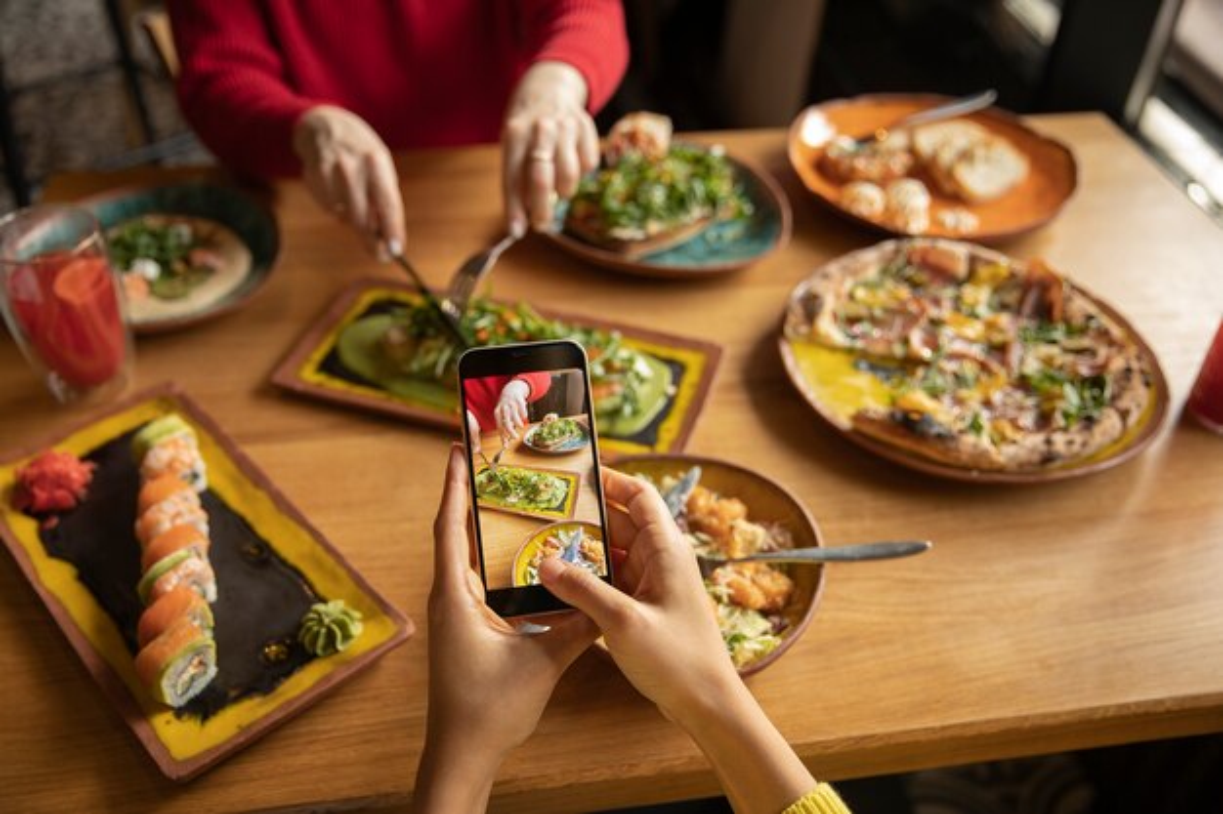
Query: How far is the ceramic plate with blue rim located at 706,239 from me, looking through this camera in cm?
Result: 127.3 cm
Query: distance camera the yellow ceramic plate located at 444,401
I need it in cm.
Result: 109.7 cm
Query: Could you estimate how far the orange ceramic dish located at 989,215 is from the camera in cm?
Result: 132.5 cm
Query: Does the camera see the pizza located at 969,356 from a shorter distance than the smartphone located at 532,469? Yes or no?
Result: No
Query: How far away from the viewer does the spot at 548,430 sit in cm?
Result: 88.3 cm
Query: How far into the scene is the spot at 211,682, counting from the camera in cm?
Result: 91.7 cm
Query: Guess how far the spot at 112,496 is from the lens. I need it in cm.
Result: 101.8 cm
